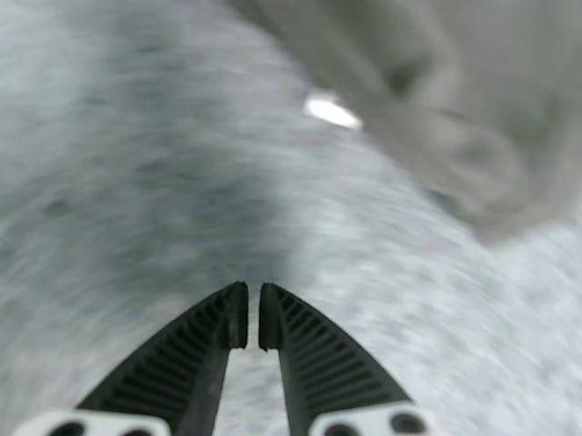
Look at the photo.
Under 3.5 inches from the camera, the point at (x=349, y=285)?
no
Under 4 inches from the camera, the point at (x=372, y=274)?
no
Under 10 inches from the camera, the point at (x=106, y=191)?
yes
